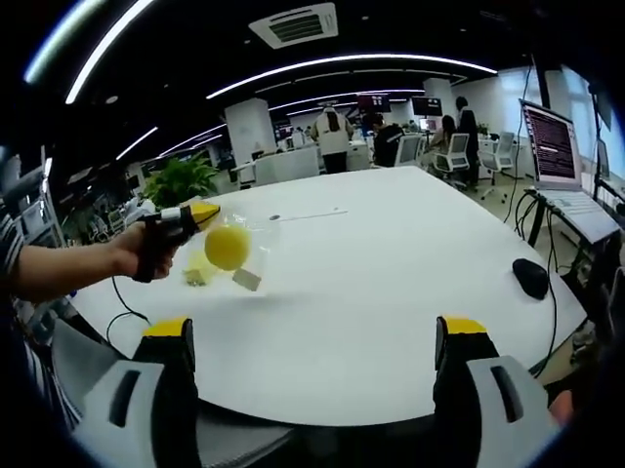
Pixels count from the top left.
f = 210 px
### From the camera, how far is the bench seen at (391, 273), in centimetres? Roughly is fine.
Approximately 34 centimetres.

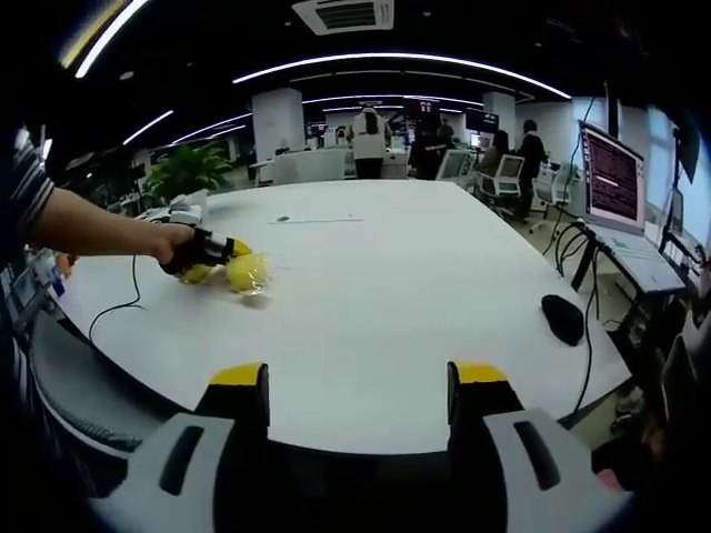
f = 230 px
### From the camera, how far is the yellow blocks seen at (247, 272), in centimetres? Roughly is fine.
Approximately 37 centimetres.

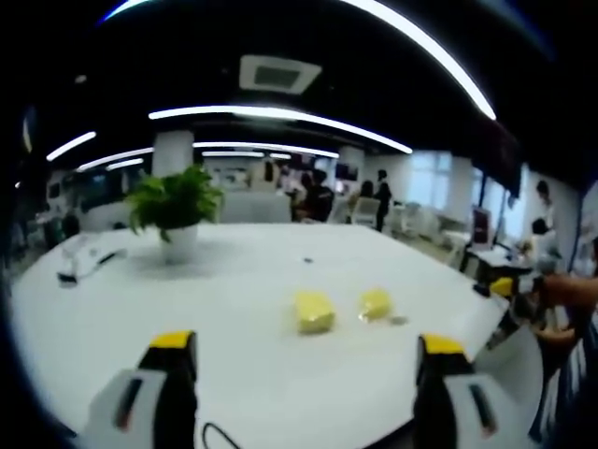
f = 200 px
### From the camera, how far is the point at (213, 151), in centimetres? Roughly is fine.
Approximately 448 centimetres.

